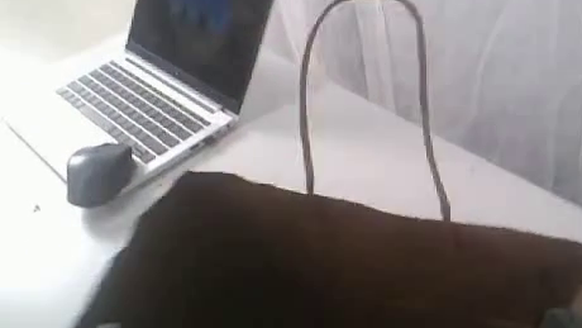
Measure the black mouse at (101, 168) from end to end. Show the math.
Physical span ~ 7.2 cm
Endpoints: (101, 145), (101, 204)
Span in pixels = 204 - 145 = 59 px
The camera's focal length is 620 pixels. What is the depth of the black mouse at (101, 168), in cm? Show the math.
Distance = focal length * physical span / span in pixels = 620 * 7.2 / 59 = 75.7 cm
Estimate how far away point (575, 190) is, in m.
0.71
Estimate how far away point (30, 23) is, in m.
1.15
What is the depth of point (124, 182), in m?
0.75
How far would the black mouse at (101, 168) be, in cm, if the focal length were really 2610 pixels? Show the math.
Distance = focal length * physical span / span in pixels = 2610 * 7.2 / 59 = 318.5 cm
